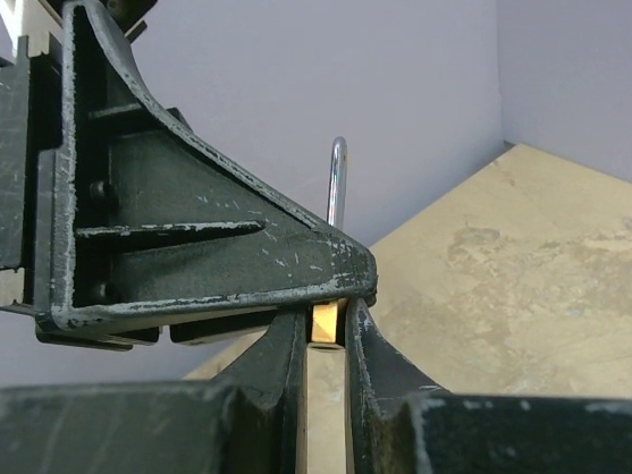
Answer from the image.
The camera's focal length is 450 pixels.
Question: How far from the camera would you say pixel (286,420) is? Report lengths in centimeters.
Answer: 6.8 cm

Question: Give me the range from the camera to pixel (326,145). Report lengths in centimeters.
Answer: 54.4 cm

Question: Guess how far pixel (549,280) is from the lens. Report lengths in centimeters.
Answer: 48.0 cm

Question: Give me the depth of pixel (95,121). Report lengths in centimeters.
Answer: 13.4 cm

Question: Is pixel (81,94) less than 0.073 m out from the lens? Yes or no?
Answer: no

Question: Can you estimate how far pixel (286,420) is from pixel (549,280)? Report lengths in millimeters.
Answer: 489 mm

